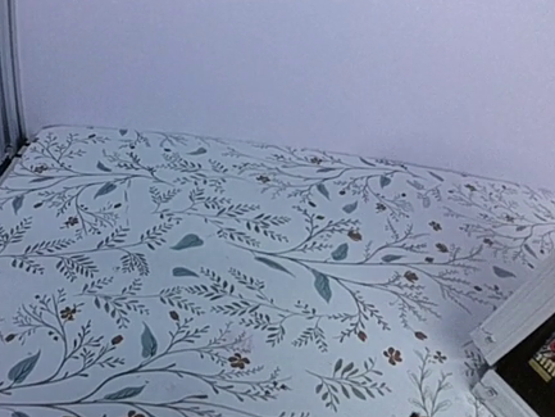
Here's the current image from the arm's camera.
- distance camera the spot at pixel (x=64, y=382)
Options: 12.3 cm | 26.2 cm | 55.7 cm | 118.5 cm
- 26.2 cm
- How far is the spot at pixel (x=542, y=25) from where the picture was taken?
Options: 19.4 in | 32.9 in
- 19.4 in
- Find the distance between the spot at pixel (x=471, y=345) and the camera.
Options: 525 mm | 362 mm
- 362 mm
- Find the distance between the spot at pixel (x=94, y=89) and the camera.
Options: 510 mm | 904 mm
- 510 mm
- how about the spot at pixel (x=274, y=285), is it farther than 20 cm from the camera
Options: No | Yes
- Yes
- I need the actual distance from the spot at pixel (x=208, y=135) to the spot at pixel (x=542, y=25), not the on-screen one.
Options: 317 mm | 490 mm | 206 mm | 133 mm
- 490 mm
